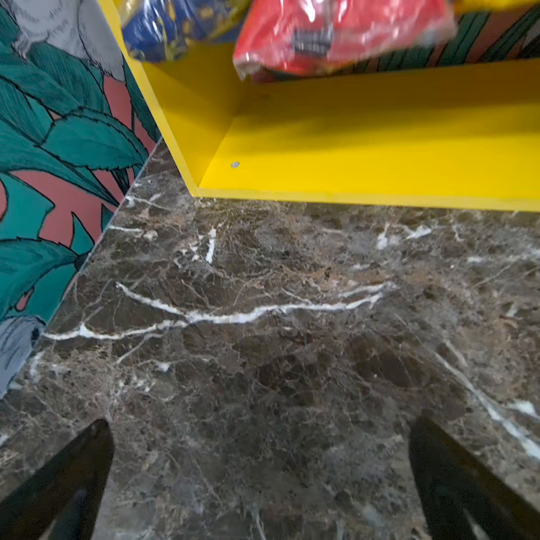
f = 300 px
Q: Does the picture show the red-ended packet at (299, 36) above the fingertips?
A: Yep.
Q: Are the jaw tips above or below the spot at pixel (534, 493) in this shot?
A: The jaw tips appear above the spot at pixel (534, 493) in the shot.
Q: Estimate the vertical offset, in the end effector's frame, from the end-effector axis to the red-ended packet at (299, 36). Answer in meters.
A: For the arm to point straight at the red-ended packet at (299, 36), its up/down shift in the end effector's frame is 0.11 m up.
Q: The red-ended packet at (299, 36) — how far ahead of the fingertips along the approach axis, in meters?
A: Along the gripper's pointing direction, the red-ended packet at (299, 36) lies ahead of the fingertips by 0.09 m.
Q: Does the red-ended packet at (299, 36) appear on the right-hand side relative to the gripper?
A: yep
